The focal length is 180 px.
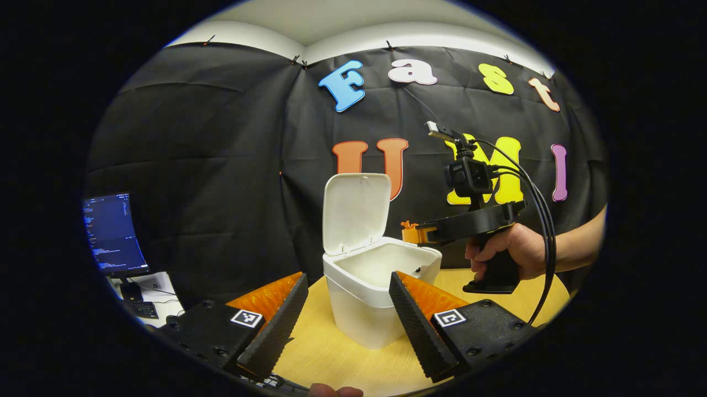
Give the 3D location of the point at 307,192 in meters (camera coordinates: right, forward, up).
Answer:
(-0.205, 0.771, 0.055)

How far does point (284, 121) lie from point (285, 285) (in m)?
0.894

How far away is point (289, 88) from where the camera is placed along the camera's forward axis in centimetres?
74.5

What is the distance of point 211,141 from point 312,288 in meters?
0.796

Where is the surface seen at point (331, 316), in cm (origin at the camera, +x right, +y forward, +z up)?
(-6.9, 45.3, -41.5)

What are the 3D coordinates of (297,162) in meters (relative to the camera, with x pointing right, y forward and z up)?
(-0.253, 0.765, 0.209)

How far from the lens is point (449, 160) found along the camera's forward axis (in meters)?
0.570

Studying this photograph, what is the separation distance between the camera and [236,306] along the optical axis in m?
0.073

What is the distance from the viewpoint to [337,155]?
730 millimetres

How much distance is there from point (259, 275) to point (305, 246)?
295 mm

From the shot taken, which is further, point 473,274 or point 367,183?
point 473,274

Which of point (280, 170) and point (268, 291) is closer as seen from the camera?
point (268, 291)

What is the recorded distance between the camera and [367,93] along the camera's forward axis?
655mm

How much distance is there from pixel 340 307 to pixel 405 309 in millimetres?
299

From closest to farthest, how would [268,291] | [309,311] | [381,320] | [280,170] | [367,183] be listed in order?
[268,291] < [381,320] < [367,183] < [309,311] < [280,170]

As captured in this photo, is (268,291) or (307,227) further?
(307,227)

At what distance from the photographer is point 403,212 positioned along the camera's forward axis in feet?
2.187

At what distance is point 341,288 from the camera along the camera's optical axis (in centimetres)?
29.4

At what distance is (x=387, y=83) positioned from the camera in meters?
0.622

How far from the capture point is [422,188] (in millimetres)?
626

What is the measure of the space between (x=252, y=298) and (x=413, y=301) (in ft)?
0.348

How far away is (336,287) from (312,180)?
0.568 meters

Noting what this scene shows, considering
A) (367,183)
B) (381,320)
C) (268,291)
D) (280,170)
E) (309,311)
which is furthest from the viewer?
(280,170)
